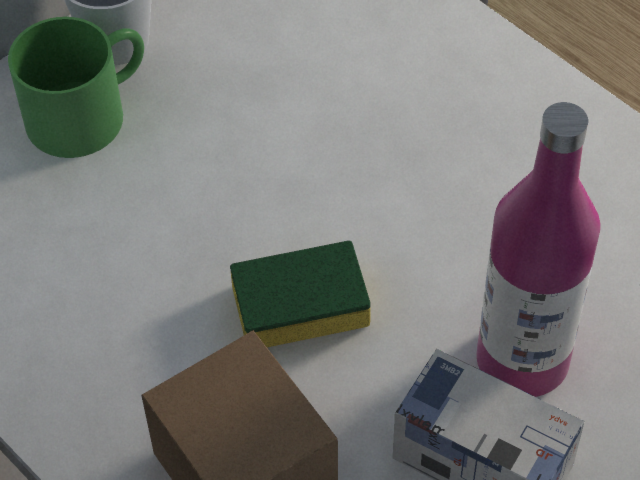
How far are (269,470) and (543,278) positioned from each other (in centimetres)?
23.8

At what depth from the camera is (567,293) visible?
44.72 inches

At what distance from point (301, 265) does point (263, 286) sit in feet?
0.122

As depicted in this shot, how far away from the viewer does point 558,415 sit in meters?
1.159

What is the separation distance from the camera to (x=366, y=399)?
1254 mm

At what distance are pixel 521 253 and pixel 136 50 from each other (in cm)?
47.2

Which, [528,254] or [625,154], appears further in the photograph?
[625,154]

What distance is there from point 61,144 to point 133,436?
293mm

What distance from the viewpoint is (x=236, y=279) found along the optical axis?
4.206ft

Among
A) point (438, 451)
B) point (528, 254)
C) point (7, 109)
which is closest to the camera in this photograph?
point (528, 254)

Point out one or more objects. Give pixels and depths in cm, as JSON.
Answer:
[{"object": "box", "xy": [481, 427], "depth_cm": 115.4}, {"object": "mug", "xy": [66, 67], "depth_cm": 143.0}]

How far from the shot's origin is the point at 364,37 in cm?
148.1

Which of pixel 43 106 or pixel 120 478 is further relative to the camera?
pixel 43 106

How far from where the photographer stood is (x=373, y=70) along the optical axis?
1.456 meters

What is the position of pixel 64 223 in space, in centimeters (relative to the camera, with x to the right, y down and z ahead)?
(-22.2, -1.4, 135.9)

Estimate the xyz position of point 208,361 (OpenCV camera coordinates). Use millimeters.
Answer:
(-83, 91, 1167)

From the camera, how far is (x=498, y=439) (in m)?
1.149

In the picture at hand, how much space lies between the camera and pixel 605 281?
131.6cm
